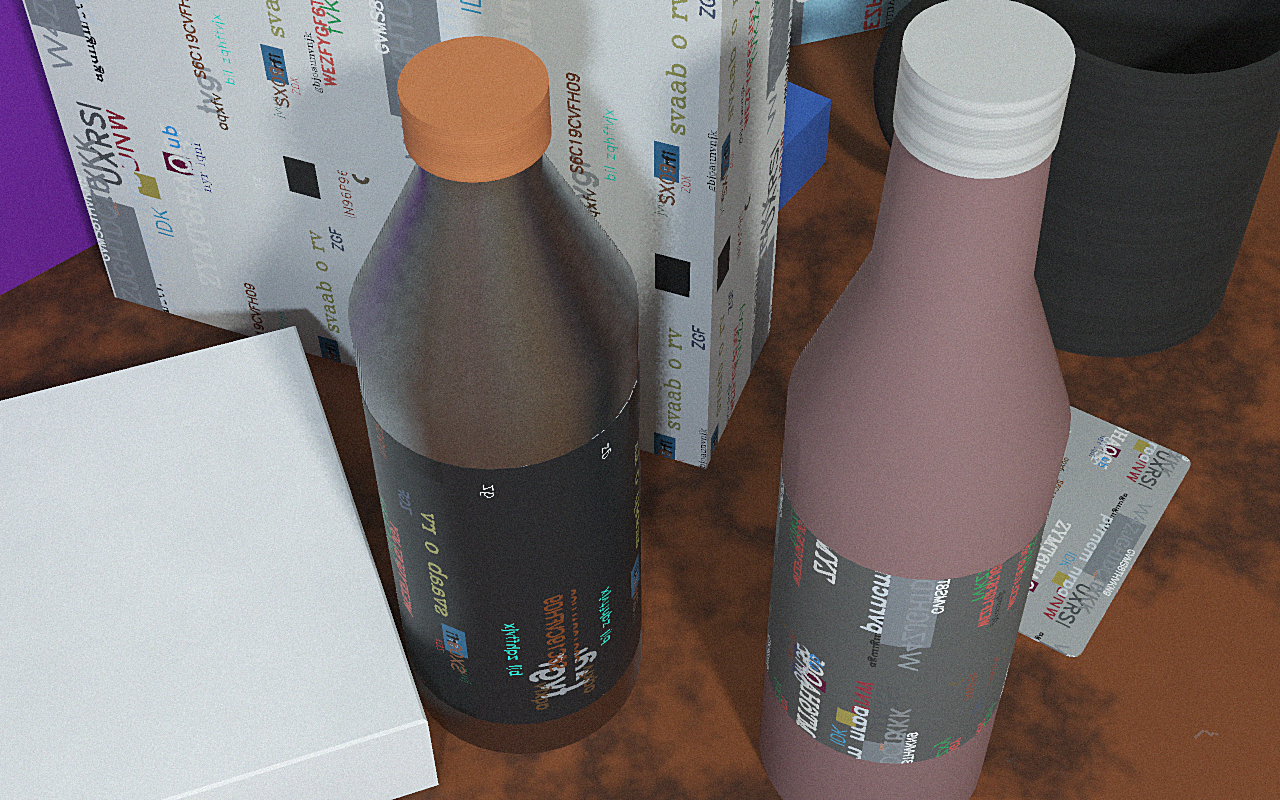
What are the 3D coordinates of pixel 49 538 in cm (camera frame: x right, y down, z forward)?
(-16.1, 3.8, 49.7)

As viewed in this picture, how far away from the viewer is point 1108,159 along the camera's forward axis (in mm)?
527

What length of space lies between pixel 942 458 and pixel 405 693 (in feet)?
0.555

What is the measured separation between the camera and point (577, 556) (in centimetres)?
43.2

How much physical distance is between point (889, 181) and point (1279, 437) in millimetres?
274

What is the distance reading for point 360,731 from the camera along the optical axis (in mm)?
456

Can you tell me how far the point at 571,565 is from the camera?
0.433 m

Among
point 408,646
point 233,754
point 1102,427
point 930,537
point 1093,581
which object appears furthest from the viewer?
point 1102,427

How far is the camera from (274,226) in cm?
54.7

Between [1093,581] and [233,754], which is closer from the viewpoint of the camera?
[233,754]

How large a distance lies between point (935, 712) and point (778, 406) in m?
0.164

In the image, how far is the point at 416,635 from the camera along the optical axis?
46.8 cm

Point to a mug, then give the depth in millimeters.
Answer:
(1144,163), 524 millimeters

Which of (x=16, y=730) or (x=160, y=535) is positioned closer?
(x=16, y=730)

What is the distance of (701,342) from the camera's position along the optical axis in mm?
514

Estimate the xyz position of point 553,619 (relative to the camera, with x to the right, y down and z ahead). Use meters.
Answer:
(-0.021, 0.054, 0.445)

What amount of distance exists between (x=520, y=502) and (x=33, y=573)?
160mm

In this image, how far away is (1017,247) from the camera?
1.107 feet
